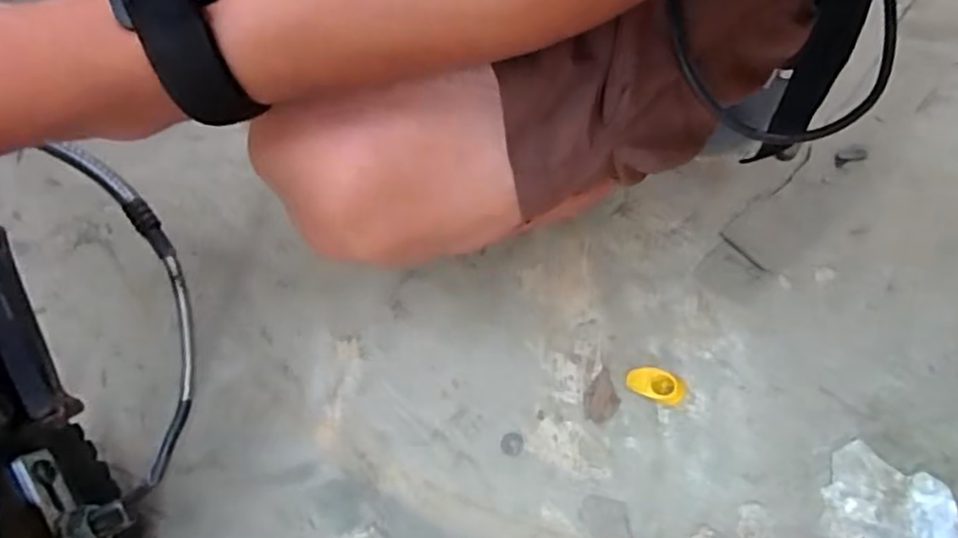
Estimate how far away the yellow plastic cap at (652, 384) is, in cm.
51.8
